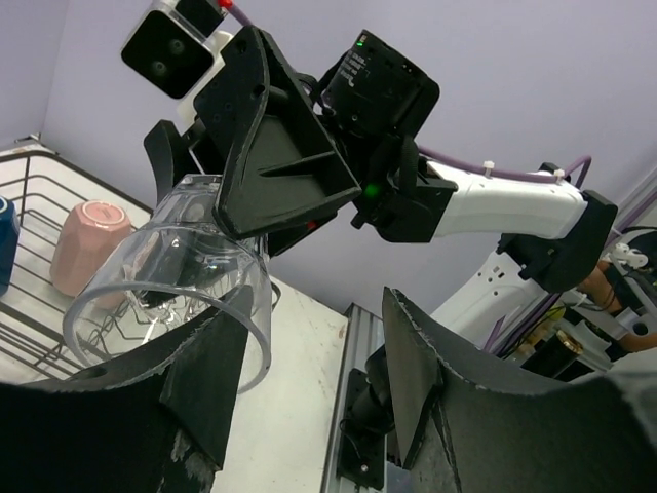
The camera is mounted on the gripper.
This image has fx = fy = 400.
How much distance lies between the spot at pixel (456, 414) and the spot at pixel (216, 382), point to point in mm? Format: JSON -> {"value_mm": 65}
Please tell me the depth of the spot at pixel (374, 293) as seen from the camera. Answer in mm. Format: JSON -> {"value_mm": 855}
Which sits closer to the camera, the spot at pixel (456, 414) or the spot at pixel (642, 131), in this frame? Format: JSON -> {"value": "spot at pixel (456, 414)"}
Which of these two is further from the camera: the spot at pixel (579, 196), the spot at pixel (416, 268)? Format: JSON -> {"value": "spot at pixel (416, 268)"}
